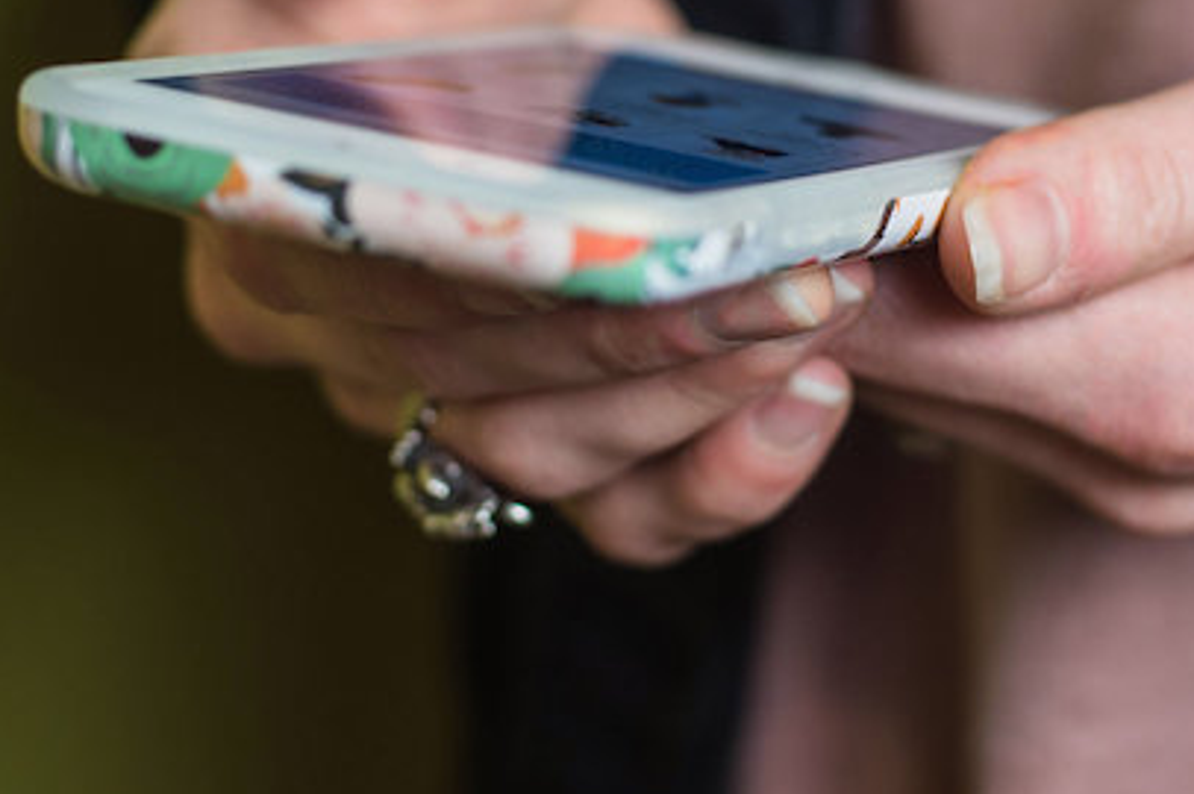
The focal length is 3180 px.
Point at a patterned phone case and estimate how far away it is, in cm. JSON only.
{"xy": [436, 219], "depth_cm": 38.1}
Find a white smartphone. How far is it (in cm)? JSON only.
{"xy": [524, 154], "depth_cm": 41.0}
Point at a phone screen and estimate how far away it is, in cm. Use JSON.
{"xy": [601, 113], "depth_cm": 45.8}
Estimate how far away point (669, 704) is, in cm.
62.2
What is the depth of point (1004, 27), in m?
0.59
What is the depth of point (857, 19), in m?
0.60
